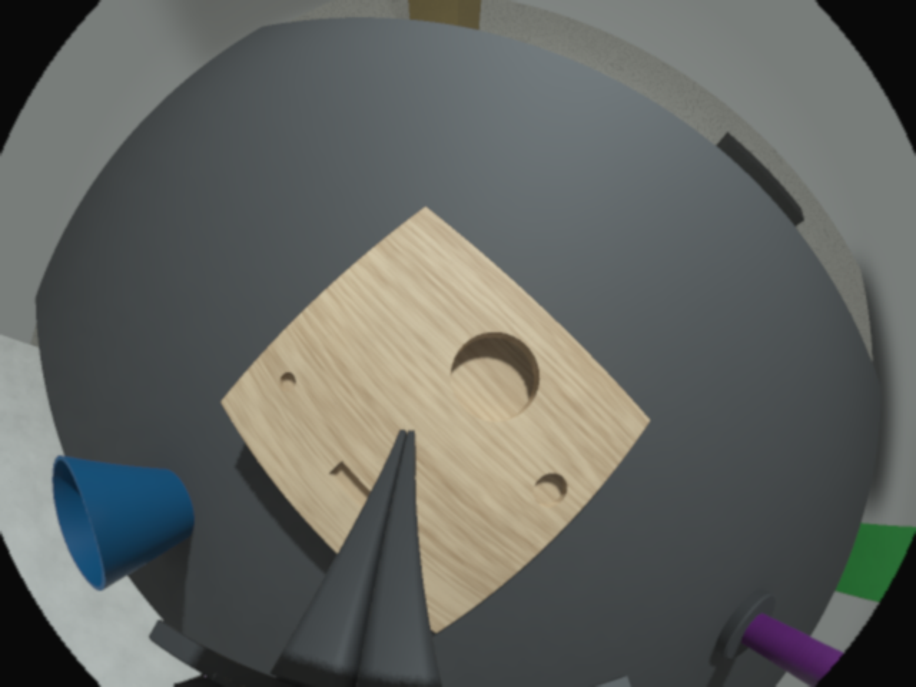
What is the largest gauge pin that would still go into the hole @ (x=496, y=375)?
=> 43 mm.
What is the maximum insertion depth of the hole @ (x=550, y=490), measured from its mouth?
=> 6 mm.
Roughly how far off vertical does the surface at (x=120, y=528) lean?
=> 7 degrees.
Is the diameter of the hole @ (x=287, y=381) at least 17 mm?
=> No.
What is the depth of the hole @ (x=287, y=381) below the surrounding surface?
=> 4 mm.
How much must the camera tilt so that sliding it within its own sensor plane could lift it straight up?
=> 77 degrees.
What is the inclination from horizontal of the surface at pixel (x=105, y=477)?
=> 82 degrees.
